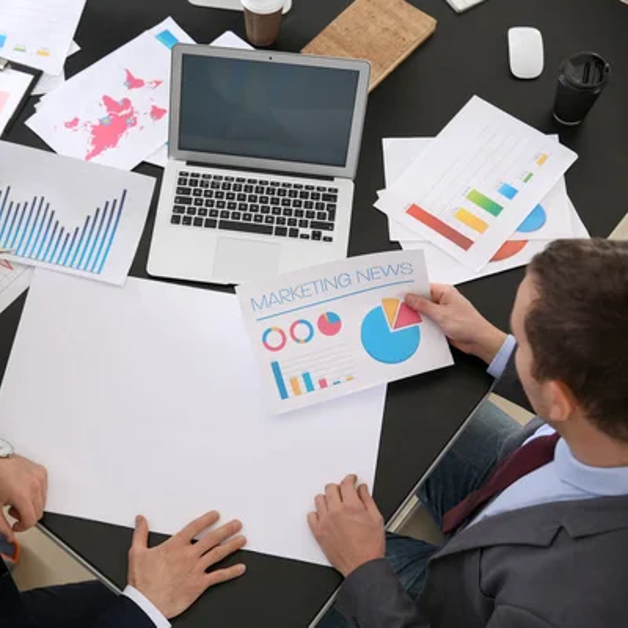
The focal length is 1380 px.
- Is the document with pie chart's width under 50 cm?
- yes
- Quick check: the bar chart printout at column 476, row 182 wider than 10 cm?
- yes
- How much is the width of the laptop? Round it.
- about 31 cm
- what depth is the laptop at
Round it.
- about 220 cm
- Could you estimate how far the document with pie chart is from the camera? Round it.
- about 206 cm
